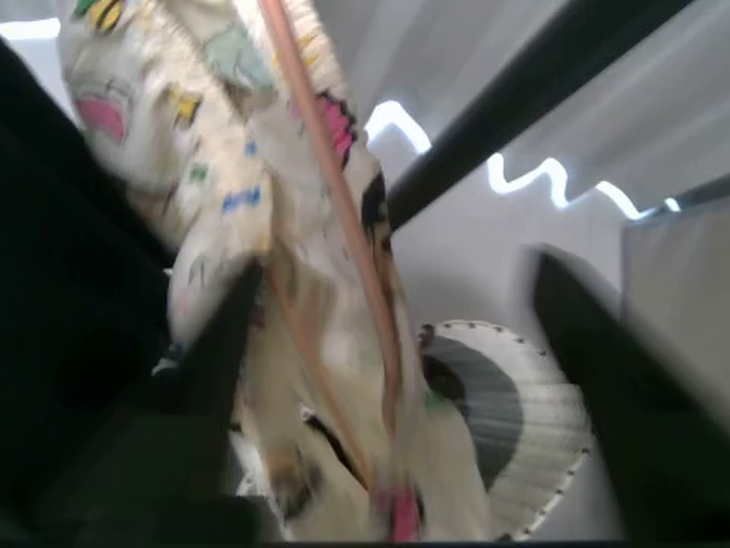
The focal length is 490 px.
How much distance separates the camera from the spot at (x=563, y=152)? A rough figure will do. 119 centimetres
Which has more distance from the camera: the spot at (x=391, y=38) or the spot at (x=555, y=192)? The spot at (x=555, y=192)
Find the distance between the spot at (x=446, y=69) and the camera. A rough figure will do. 99 centimetres
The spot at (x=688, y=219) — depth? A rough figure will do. 125 centimetres
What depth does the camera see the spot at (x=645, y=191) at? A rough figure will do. 128 centimetres
